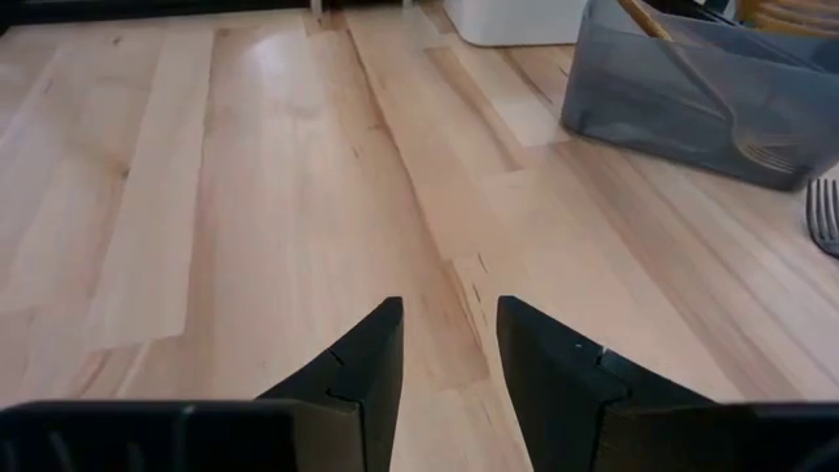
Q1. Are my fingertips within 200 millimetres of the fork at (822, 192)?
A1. Nope.

